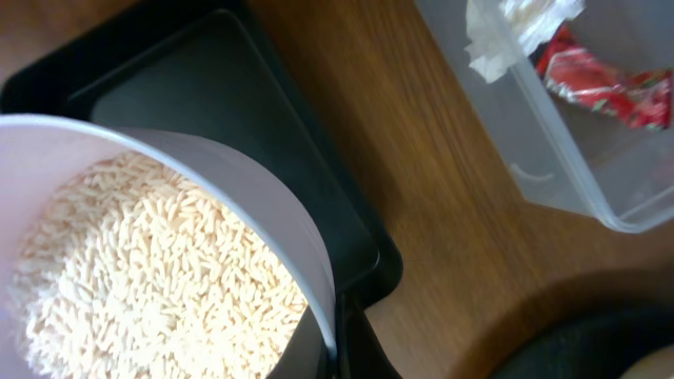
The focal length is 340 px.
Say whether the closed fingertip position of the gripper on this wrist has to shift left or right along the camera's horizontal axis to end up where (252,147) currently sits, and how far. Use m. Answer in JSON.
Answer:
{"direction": "left", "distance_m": 0.069}

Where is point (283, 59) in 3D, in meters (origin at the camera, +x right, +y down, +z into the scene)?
(-0.044, -0.108, 0.281)

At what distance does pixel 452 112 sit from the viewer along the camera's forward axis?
0.960 ft

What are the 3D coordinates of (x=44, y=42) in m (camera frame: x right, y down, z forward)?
(-0.232, -0.117, 0.268)

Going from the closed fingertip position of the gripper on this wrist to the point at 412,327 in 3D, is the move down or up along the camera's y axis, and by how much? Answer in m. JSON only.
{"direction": "down", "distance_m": 0.087}

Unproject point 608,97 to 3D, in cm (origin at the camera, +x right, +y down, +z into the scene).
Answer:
(20.9, -7.2, 26.1)

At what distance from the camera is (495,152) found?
11.69 inches

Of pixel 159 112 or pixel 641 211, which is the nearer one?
pixel 641 211

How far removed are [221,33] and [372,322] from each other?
0.892 feet

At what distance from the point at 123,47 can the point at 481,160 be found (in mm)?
300

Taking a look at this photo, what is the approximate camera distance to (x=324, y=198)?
28.6 cm

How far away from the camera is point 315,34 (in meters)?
0.282

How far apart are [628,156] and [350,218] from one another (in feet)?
0.839

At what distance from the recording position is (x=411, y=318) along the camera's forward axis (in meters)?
0.298

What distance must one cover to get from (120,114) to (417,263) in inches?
10.83

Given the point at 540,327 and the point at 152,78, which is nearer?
the point at 152,78

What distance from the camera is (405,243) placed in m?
0.295

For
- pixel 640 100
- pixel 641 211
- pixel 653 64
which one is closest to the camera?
pixel 641 211

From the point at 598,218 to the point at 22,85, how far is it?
39.5 centimetres

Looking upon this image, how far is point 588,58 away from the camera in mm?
264

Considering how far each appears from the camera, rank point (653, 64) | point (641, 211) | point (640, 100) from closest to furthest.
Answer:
point (641, 211) < point (640, 100) < point (653, 64)

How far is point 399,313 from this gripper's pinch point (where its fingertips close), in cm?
22.1

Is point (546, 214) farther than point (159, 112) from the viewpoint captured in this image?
Yes

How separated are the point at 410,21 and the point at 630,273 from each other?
302 mm

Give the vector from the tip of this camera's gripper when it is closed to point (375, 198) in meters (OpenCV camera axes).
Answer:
(0.033, -0.027, 0.196)

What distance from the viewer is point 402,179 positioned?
29.2 centimetres

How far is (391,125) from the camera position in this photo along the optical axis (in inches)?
11.40
